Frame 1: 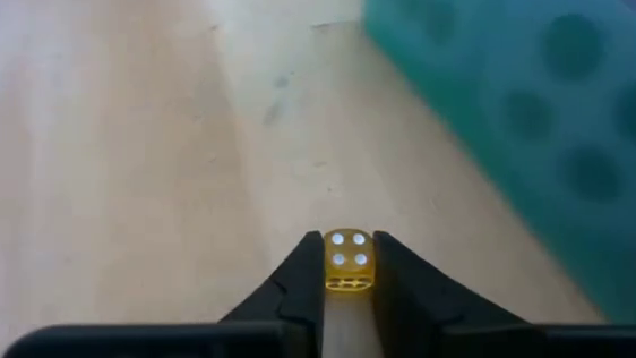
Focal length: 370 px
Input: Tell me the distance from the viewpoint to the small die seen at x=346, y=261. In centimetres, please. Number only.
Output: 10.2
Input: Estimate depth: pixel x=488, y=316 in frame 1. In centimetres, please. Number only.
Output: 6.2
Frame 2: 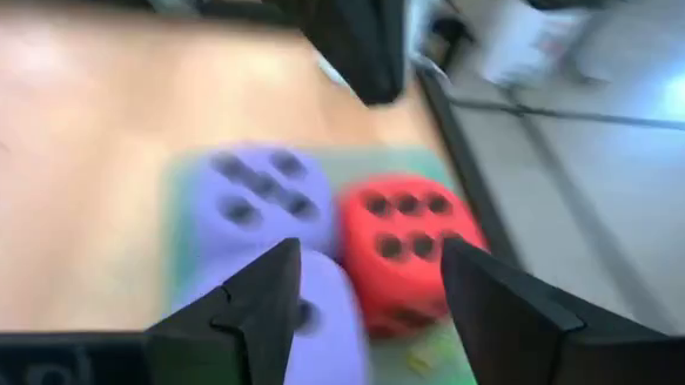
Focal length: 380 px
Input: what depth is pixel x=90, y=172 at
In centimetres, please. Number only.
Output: 29.4
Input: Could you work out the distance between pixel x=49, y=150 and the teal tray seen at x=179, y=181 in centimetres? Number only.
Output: 10.1
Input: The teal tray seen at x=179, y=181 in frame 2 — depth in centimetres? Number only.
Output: 30.9
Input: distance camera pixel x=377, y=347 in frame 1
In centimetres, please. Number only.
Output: 10.0
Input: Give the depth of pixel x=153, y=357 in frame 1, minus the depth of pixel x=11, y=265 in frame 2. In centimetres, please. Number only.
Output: -20.1
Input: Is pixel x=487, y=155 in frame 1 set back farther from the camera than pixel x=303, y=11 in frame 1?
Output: No
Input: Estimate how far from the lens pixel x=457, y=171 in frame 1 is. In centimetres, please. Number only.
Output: 13.8
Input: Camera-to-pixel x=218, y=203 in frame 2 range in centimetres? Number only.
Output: 20.9
